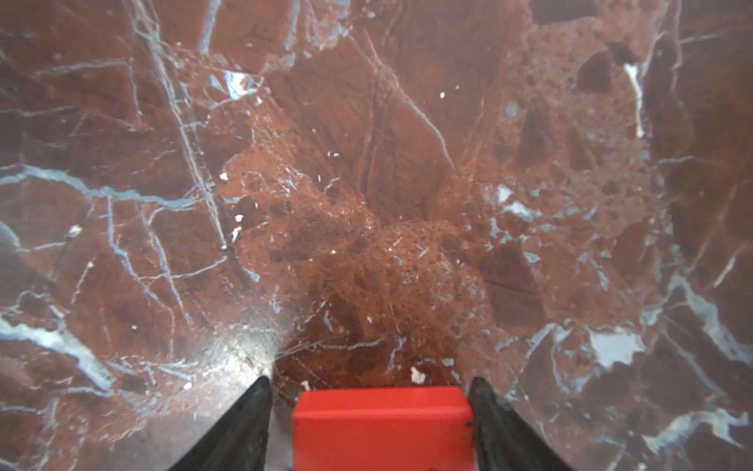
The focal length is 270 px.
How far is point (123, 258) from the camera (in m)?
0.10
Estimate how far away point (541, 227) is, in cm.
10.3
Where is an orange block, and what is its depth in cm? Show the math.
Location: (398, 429)
Edge pixels: (292, 429), (472, 429)
Span in pixels = 472 - 292 = 180 px
Physical span: about 5.8 cm
Distance from the camera = focal length * physical span / span in pixels = 270 * 5.8 / 180 = 8.7 cm
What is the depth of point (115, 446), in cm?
9.9
